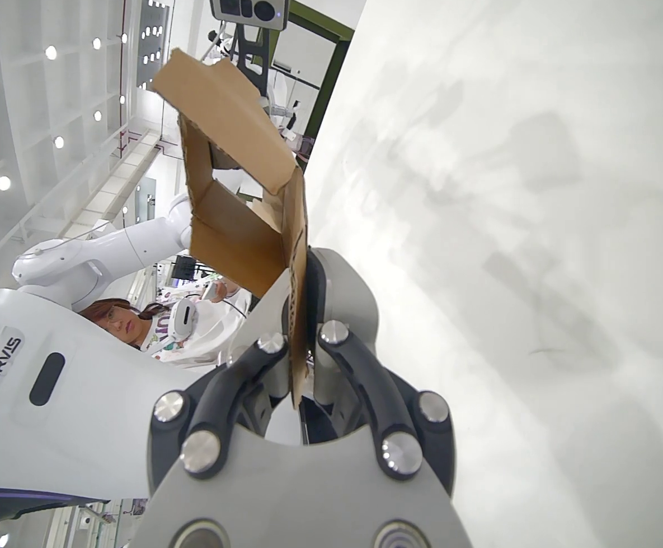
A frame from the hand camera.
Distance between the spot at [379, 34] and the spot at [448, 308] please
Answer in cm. Around 47.2 centimeters.
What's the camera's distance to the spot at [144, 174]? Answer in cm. Maybe 574.6 centimeters.
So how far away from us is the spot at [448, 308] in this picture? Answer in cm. Estimated at 26.7 centimeters.
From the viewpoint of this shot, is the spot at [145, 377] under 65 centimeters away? yes
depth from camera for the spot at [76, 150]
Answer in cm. 470.9 centimeters or so.
